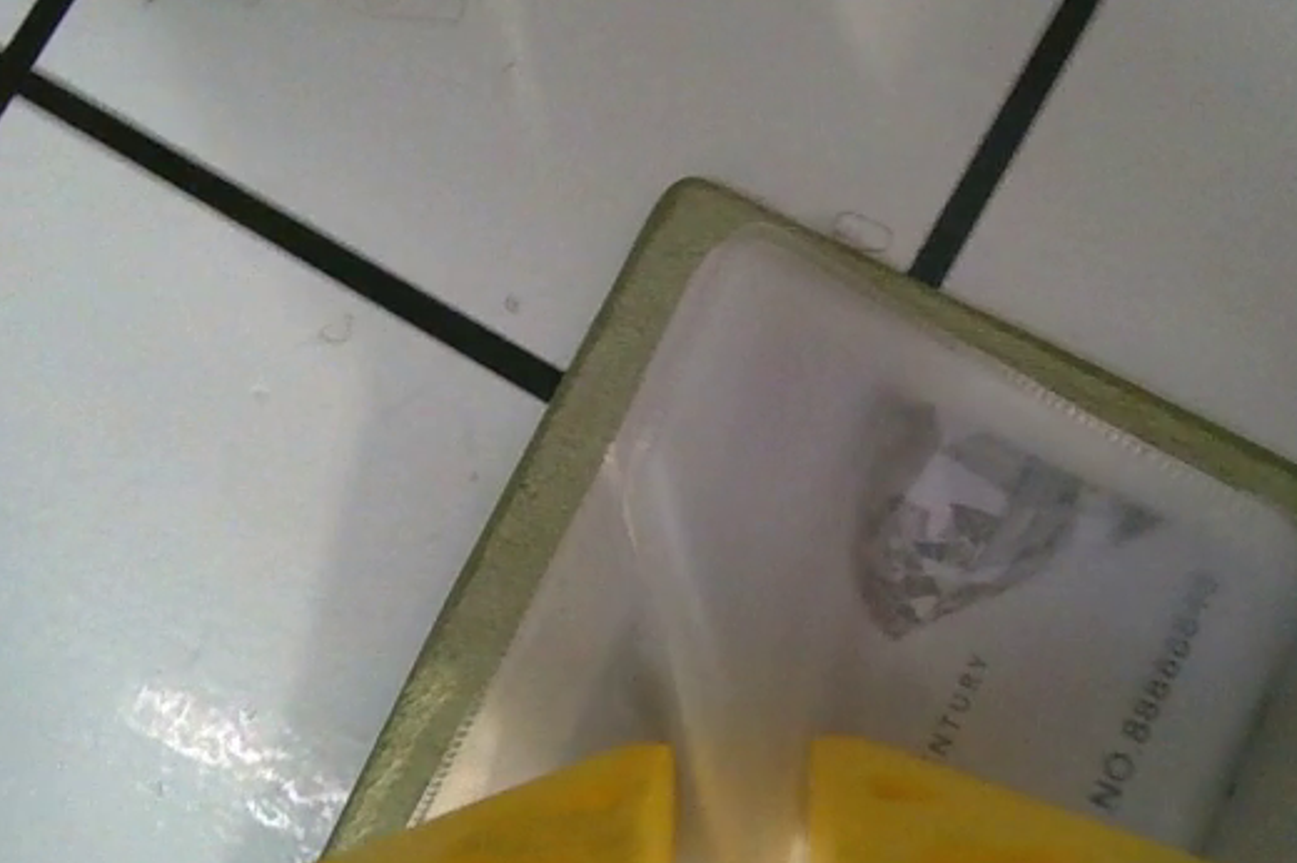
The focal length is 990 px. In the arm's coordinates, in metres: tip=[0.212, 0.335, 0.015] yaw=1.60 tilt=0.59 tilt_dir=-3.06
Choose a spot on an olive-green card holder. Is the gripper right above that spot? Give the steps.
Olive-green card holder: pixel (520, 547)
Going straight down, the gripper lands at: (737, 795)
Gap right in the picture ≈ -0.022 m
Gap up in the picture ≈ 0.024 m
Picture right, in the arm's axes = (cos(yaw), sin(yaw)) = (cos(1.60), sin(1.60)) = (-0.029, 1.000)
Picture up, in the arm's axes = (-sin(yaw), cos(yaw)) = (-1.000, -0.029)
Move = gap right × picture right + gap up × picture up = -0.022 × (-0.029, 1.000) + 0.024 × (-1.000, -0.029) = (-0.023, -0.023) m
New position = tip + move = (0.212, 0.335) + (-0.023, -0.023) = (0.189, 0.312) m
Distance to move = √((-0.023)² + (-0.023)²) = 0.033 m
Lined up (within 0.02 m)? 0.033 ≥ 0.02, so no
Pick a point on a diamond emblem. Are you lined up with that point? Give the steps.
Diamond emblem: pixel (946, 525)
Going straight down, the gripper lands at: (737, 795)
Gap right in the picture ≈ 0.021 m
Gap up in the picture ≈ 0.024 m
Picture right, in the arm's axes = (cos(yaw), sin(yaw)) = (cos(1.60), sin(1.60)) = (-0.029, 1.000)
Picture up, in the arm's axes = (-sin(yaw), cos(yaw)) = (-1.000, -0.029)
Move = gap right × picture right + gap up × picture up = 0.021 × (-0.029, 1.000) + 0.024 × (-1.000, -0.029) = (-0.025, 0.020) m
New position = tip + move = (0.212, 0.335) + (-0.025, 0.020) = (0.187, 0.355) m
Distance to move = √((-0.025)² + 0.020²) = 0.032 m
Lined up (within 0.02 m)? 0.032 ≥ 0.02, so no
